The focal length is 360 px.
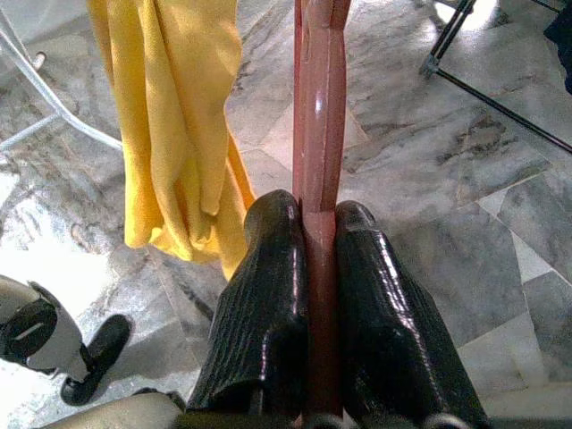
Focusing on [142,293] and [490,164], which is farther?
[490,164]

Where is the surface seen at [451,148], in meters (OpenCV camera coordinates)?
(0.490, -0.191, 1.077)

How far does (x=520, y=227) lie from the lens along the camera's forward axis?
0.977 meters

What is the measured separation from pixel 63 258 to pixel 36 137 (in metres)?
0.393

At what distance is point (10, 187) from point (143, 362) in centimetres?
58.7

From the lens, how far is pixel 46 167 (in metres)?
0.965

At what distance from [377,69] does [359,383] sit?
129.5cm

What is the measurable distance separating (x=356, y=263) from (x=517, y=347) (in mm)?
985

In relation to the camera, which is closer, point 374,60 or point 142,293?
point 142,293

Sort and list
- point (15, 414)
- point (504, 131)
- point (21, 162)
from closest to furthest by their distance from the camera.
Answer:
1. point (15, 414)
2. point (21, 162)
3. point (504, 131)

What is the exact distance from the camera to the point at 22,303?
463 millimetres

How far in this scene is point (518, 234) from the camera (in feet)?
3.174

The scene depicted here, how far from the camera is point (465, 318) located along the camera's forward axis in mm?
864

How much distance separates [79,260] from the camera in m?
0.856

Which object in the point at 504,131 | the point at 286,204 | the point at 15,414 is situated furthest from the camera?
the point at 504,131

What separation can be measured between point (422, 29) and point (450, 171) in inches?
24.54

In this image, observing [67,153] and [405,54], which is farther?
[405,54]

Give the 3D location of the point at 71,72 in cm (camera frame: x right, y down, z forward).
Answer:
(-67.0, -43.7, 112.0)

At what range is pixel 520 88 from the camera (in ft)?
3.993

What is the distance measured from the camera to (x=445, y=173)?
103.7 cm

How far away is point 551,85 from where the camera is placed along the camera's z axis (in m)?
1.232

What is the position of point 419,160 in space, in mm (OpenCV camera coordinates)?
(384, -153, 1052)

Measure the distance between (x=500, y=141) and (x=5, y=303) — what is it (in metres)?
1.236
